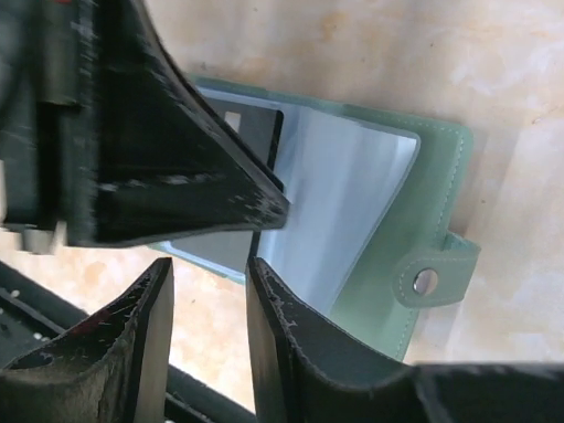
Calculate the distance from the open card holder located at x=354, y=187 to the point at x=334, y=120.
A: 0.02 meters B: 0.01 meters C: 0.06 meters D: 0.03 meters
D

Would you say the point at x=534, y=349 or the point at x=160, y=276 is farther from the camera?
A: the point at x=534, y=349 B: the point at x=160, y=276
A

In three-dimensional space, how far apart are the point at x=160, y=276 and the point at x=283, y=349? No need to be exact.
0.05 meters

How far does the point at x=544, y=105 lie from the point of view of this shot?
A: 0.20 meters B: 0.04 meters C: 0.11 meters D: 0.07 meters
A

Distance, the point at x=64, y=28 to the point at x=534, y=349?
A: 0.21 meters B: 0.32 meters
A

Which is closest to the camera between the open card holder located at x=354, y=187 and the point at x=64, y=28?
A: the open card holder located at x=354, y=187 B: the point at x=64, y=28
B

Say which is nearer to the lens: the point at x=334, y=120 or the point at x=42, y=35.
A: the point at x=42, y=35 B: the point at x=334, y=120
A

